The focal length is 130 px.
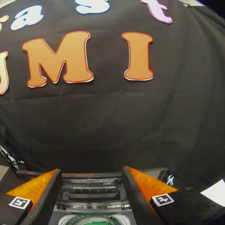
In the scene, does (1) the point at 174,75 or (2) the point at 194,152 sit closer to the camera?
(1) the point at 174,75

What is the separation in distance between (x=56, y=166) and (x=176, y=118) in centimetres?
98.7

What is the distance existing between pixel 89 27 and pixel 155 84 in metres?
0.500

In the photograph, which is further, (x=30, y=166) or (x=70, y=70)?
(x=30, y=166)

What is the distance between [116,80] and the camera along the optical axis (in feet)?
2.071

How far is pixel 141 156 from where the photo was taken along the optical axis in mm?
824

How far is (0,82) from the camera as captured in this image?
0.554m

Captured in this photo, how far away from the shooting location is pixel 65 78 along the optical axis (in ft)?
1.940

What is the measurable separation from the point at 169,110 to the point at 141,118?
19.3 cm

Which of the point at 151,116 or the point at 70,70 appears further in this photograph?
the point at 151,116

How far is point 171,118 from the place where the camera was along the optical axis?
0.745 meters

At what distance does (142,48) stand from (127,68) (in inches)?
6.44

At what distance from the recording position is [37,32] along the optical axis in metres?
0.478

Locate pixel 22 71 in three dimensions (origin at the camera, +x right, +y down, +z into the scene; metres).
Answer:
(-0.492, -0.282, 0.550)

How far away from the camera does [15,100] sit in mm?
621

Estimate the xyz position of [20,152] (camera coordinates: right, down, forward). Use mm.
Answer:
(-822, 411, 866)

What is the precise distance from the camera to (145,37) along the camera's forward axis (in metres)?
0.572
